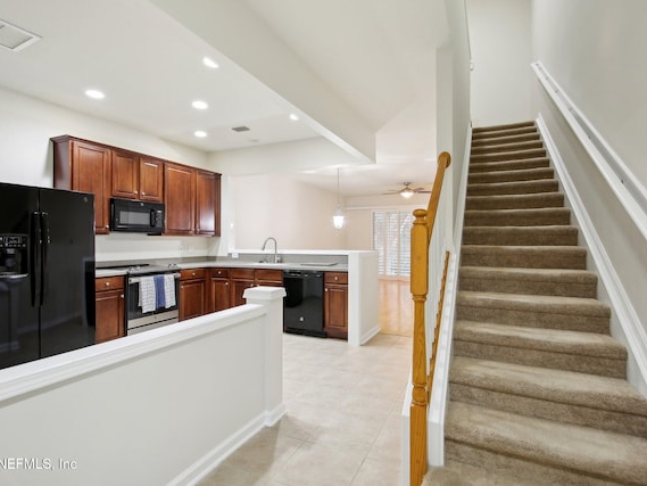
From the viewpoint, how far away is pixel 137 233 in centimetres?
465

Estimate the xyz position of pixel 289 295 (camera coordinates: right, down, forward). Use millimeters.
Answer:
(-478, 722, 4861)

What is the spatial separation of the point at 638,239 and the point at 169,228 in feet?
15.9

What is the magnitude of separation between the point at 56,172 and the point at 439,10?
4.01 metres

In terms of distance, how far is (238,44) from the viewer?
86.8 inches

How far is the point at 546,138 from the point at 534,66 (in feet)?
3.50

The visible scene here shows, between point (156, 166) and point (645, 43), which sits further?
point (156, 166)

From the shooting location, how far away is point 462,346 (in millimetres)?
2234

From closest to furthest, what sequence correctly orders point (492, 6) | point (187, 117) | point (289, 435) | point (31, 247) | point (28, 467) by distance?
point (28, 467), point (289, 435), point (31, 247), point (187, 117), point (492, 6)

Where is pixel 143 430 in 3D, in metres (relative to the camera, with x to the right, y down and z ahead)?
(-0.82, 0.85, 1.58)

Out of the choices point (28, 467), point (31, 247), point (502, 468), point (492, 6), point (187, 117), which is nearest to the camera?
point (28, 467)

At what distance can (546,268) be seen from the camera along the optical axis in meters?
2.72

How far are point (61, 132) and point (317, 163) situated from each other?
3.07 metres

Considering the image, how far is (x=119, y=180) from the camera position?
420 cm

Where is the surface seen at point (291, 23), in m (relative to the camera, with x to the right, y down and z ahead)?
(-0.23, -1.54, 2.46)

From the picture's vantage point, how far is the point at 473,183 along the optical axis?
3857 mm

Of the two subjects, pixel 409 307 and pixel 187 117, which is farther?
pixel 409 307

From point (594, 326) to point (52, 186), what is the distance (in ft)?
16.4

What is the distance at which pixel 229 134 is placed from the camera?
4831 millimetres

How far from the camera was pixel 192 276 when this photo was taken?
504 centimetres

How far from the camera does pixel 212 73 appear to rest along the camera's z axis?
9.78 ft

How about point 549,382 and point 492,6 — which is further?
point 492,6

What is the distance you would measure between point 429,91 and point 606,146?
1.97m
